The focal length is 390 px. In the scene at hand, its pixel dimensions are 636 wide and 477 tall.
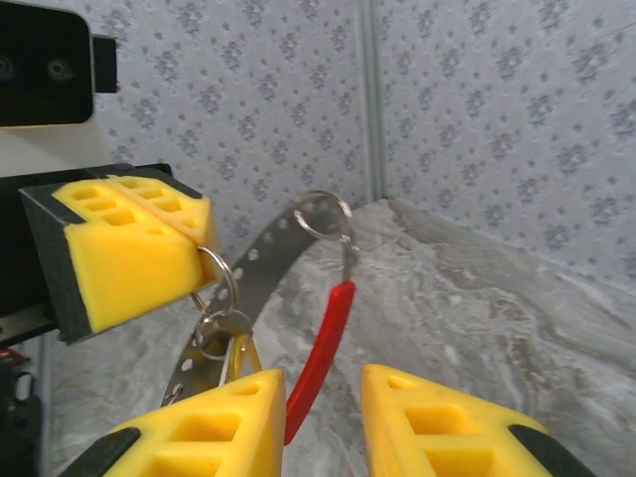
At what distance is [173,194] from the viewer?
0.15m

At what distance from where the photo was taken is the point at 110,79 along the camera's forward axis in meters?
0.17

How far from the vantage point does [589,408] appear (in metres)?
0.40

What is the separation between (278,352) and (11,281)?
0.41m

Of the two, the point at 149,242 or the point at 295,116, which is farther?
the point at 295,116

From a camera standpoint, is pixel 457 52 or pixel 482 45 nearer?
pixel 482 45

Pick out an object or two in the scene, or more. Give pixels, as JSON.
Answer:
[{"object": "yellow key", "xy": [244, 356]}, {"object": "keyring", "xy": [235, 321]}]

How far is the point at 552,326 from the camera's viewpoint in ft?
1.65

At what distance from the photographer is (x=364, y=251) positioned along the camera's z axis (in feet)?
2.38

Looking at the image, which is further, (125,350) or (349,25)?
(349,25)

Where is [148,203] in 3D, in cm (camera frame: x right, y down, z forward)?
(-6.0, -1.3, 13.6)

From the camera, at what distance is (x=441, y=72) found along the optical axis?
708 mm

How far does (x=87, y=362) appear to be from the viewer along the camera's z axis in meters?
0.56

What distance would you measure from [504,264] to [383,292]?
209 mm

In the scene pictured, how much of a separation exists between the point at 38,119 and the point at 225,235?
2.184ft

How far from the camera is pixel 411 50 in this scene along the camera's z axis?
747 mm

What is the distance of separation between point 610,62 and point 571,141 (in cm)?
10.9

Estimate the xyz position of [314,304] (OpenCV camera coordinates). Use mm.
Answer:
(-8, 103, 608)
